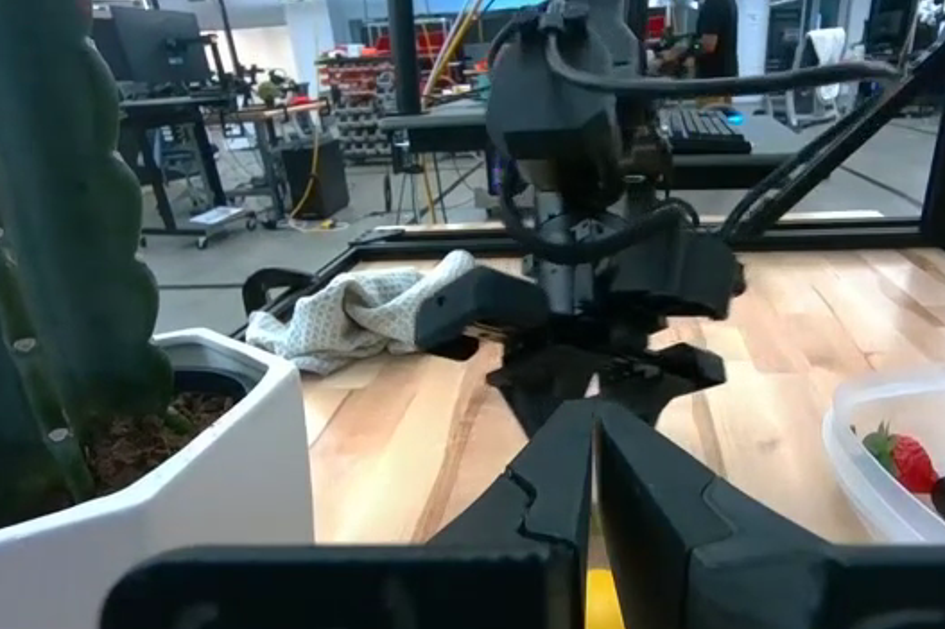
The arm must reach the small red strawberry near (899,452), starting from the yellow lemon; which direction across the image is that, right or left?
Right.
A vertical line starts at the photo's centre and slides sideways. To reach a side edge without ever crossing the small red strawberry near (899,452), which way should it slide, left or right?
Left.
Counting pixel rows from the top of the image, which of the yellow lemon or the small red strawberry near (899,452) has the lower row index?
The small red strawberry.
